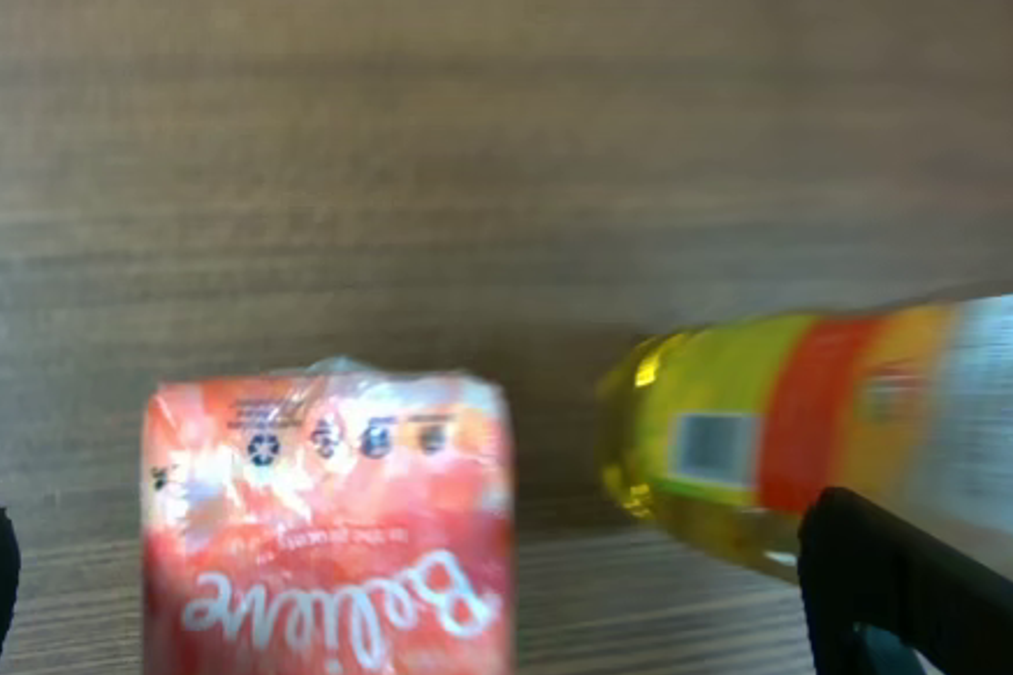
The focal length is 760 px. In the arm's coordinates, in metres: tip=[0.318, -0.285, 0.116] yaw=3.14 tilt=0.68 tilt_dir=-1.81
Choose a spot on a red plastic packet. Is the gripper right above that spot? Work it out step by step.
Red plastic packet: pixel (328, 476)
Going straight down, the gripper lands at: (386, 524)
Offset right in the image ≈ -0.008 m
Offset up in the image ≈ 0.006 m
Image right, in the arm's axes = (cos(yaw), sin(yaw)) = (cos(3.14), sin(3.14)) = (-1.000, 0.002)
Image up, in the arm's axes = (-sin(yaw), cos(yaw)) = (-0.002, -1.000)
Move = offset right × image right + offset up × image up = -0.008 × (-1.000, 0.002) + 0.006 × (-0.002, -1.000) = (0.008, -0.006) m
New position = tip + move = (0.318, -0.285) + (0.008, -0.006) = (0.326, -0.291) m
Length of the move = √(0.008² + (-0.006)²) = 0.010 m
Lined up (within 0.02 m)? 0.010 < 0.02, so yes
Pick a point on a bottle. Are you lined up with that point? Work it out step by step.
Bottle: pixel (956, 407)
Going straight down, the gripper lands at: (386, 524)
Offset right in the image ≈ 0.087 m
Offset up in the image ≈ 0.016 m
Image right, in the arm's axes = (cos(yaw), sin(yaw)) = (cos(3.14), sin(3.14)) = (-1.000, 0.002)
Image up, in the arm's axes = (-sin(yaw), cos(yaw)) = (-0.002, -1.000)
Move = offset right × image right + offset up × image up = 0.087 × (-1.000, 0.002) + 0.016 × (-0.002, -1.000) = (-0.087, -0.016) m
New position = tip + move = (0.318, -0.285) + (-0.087, -0.016) = (0.231, -0.301) m
Length of the move = √((-0.087)² + (-0.016)²) = 0.088 m
Lined up (within 0.02 m)? 0.088 ≥ 0.02, so no
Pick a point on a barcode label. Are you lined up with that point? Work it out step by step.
Barcode label: pixel (715, 434)
Going straight down, the gripper lands at: (386, 524)
Offset right in the image ≈ 0.084 m
Offset up in the image ≈ 0.012 m
Image right, in the arm's axes = (cos(yaw), sin(yaw)) = (cos(3.14), sin(3.14)) = (-1.000, 0.002)
Image up, in the arm's axes = (-sin(yaw), cos(yaw)) = (-0.002, -1.000)
Move = offset right × image right + offset up × image up = 0.084 × (-1.000, 0.002) + 0.012 × (-0.002, -1.000) = (-0.084, -0.012) m
New position = tip + move = (0.318, -0.285) + (-0.084, -0.012) = (0.234, -0.297) m
Length of the move = √((-0.084)² + (-0.012)²) = 0.085 m
Lined up (within 0.02 m)? 0.085 ≥ 0.02, so no
